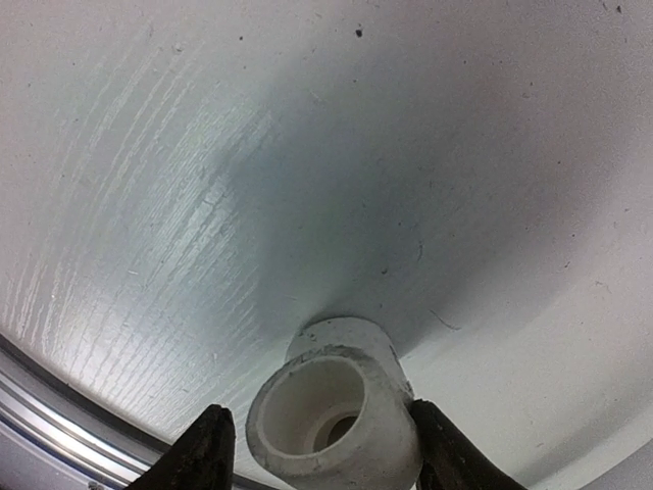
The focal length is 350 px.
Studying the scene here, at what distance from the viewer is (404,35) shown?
7.3cm

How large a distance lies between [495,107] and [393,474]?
9.6cm

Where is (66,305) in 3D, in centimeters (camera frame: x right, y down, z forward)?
(-9.8, 2.3, 11.1)

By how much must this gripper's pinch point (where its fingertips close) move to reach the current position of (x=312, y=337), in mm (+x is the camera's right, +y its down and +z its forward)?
(-4, -22, 14)

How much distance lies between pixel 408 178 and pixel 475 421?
135 millimetres

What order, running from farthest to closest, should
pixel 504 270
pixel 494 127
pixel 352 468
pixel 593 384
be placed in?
pixel 593 384
pixel 504 270
pixel 494 127
pixel 352 468

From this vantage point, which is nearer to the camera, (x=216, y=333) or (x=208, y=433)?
(x=208, y=433)

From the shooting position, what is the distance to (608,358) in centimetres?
13.7

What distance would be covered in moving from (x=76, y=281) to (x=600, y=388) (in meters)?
0.270

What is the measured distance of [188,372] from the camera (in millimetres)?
127

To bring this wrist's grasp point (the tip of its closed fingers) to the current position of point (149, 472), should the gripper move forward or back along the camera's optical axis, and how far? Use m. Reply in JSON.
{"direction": "back", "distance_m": 0.037}

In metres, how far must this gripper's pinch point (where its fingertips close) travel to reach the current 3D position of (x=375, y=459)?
0.031

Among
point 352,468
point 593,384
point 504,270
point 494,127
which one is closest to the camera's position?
point 352,468

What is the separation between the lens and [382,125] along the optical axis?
84 millimetres

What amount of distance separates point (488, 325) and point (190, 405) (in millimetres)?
128

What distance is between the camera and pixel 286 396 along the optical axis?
8.2cm

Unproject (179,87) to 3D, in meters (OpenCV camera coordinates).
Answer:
(-0.035, -0.040, 0.078)

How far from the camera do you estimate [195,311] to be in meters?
0.112

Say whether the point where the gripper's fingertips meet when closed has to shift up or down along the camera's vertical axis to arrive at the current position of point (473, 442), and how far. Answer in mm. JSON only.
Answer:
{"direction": "down", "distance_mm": 59}

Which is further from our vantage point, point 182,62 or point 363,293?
point 363,293

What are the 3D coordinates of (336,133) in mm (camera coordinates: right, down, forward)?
(4, -28, 85)

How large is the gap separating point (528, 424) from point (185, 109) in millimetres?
220

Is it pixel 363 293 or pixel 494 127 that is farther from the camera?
pixel 363 293

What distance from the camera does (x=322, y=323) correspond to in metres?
0.112

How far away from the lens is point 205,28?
0.071 metres

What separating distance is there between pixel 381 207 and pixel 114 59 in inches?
3.28

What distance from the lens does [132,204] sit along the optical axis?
0.093 metres
